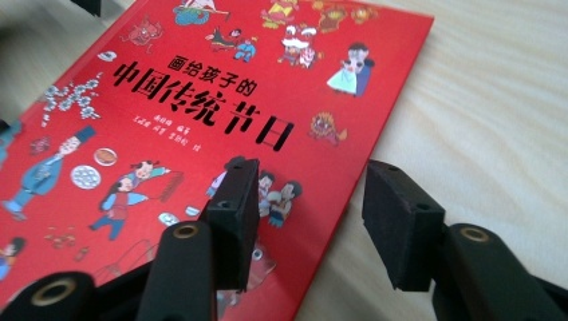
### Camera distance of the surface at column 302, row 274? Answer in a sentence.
From the lens, the surface at column 302, row 274 is about 0.103 meters away.

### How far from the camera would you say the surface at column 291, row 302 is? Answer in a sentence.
The surface at column 291, row 302 has a depth from the camera of 0.100 meters.

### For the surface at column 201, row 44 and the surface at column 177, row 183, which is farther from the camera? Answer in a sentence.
Of the surface at column 201, row 44 and the surface at column 177, row 183, the one farther from the camera is the surface at column 201, row 44.

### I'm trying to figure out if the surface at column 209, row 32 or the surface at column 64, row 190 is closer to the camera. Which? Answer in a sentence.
Comparing the surface at column 209, row 32 with the surface at column 64, row 190, the nearer to the camera is the surface at column 64, row 190.

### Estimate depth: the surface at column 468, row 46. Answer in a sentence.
Looking through the camera, the surface at column 468, row 46 is about 0.144 meters away.

